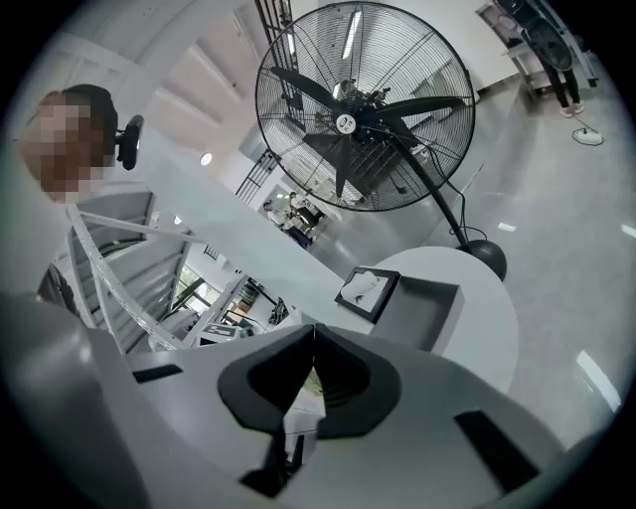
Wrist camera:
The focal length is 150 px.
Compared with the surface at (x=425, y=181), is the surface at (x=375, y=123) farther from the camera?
No
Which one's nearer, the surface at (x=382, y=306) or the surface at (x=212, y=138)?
The surface at (x=382, y=306)
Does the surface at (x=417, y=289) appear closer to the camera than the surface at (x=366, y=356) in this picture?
No
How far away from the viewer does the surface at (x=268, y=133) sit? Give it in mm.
526 millimetres
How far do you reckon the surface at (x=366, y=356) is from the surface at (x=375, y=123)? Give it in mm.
588 millimetres
